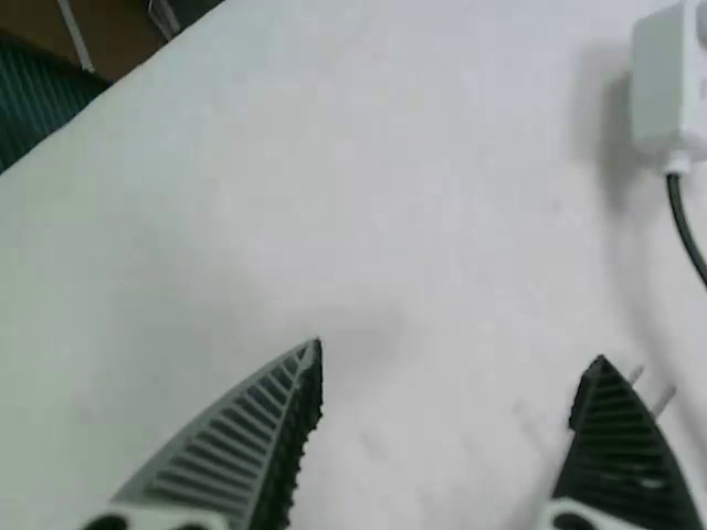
nearest to cam (the bare white table near (331,167)|the black lead near (687,228)): The black lead.
nearest to cam (point (263,189)|point (468,467)): Point (468,467).
nearest to cam (point (235,113)|point (629,276)): Point (629,276).
